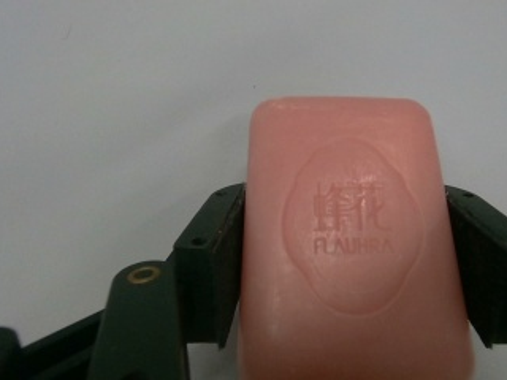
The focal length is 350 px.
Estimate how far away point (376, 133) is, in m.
0.088
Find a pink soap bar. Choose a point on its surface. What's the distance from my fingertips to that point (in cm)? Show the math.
Where the fingertips would meet: pixel (333, 213), depth ≈ 11.4 cm
Pink soap bar: pixel (354, 315), depth ≈ 7.3 cm
Ahead = object depth − fingertip depth = 7.3 − 11.4 = -4.1 cm
Right of the fingertips ≈ 0.1 cm
Down from the fingertips ≈ 1.9 cm
Straight-line distance = √(ahead² + right² + down²) = √((-4.1)² + 0.1² + 1.9²) = 4.5 cm
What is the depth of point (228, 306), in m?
0.078
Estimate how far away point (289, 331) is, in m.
0.072
